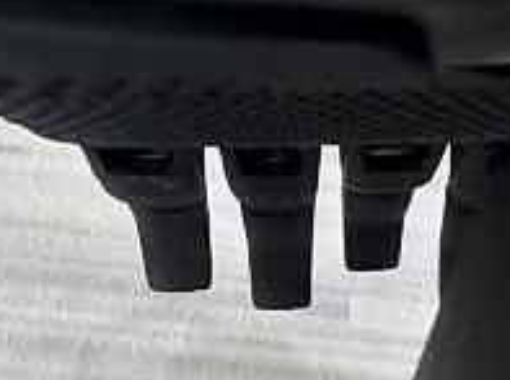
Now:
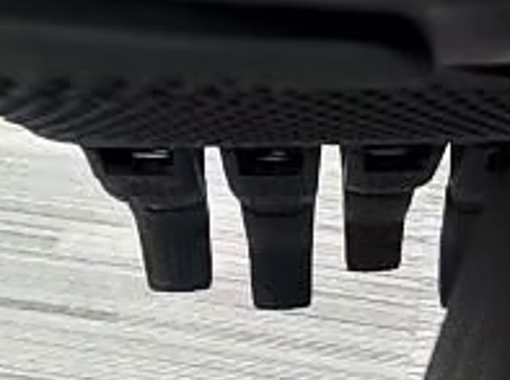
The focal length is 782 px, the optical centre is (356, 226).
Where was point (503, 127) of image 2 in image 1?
on the gripper
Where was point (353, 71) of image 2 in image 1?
on the gripper
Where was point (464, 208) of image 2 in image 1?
on the gripper
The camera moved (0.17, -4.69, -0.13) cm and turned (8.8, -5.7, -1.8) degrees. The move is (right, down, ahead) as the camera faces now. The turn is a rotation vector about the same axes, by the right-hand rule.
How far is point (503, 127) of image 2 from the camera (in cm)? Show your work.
Match in image 1: it moves with the camera, so can't triangulate
Depth by eye ~ 8.5 cm
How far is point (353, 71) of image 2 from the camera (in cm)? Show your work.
Match in image 1: it moves with the camera, so can't triangulate
Depth by eye ~ 6.8 cm
